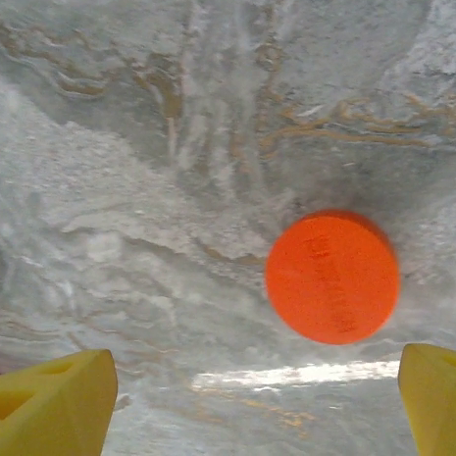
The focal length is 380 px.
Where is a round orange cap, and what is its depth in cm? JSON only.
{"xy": [331, 270], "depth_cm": 14.2}
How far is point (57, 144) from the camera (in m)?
0.198
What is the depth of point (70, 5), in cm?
18.1
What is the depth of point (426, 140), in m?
0.141
